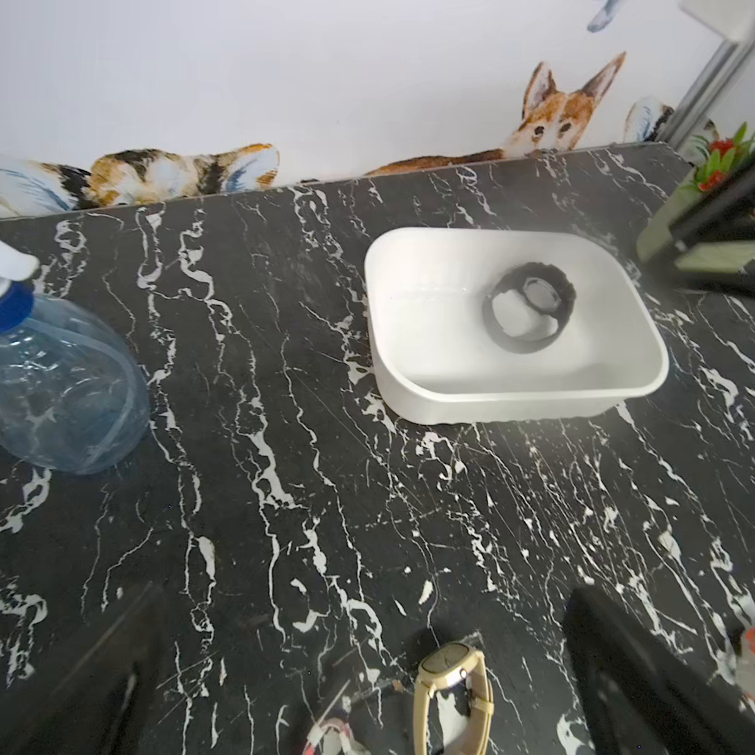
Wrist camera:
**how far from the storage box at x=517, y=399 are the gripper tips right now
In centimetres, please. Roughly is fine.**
24 centimetres

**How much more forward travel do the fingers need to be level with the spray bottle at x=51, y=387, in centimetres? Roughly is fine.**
14 centimetres

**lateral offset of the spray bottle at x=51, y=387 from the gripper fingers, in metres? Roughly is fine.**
Left by 0.17 metres

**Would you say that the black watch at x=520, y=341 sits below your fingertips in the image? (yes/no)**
No

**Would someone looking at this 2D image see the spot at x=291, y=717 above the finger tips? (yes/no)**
No

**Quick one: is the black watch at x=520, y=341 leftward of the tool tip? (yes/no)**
No

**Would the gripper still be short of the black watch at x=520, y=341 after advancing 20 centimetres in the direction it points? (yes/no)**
Yes

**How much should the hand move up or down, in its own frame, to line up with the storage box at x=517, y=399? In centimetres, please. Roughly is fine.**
Down by 7 centimetres

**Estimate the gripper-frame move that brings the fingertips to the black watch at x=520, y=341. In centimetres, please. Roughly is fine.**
Right by 14 centimetres, then down by 7 centimetres, then forward by 29 centimetres

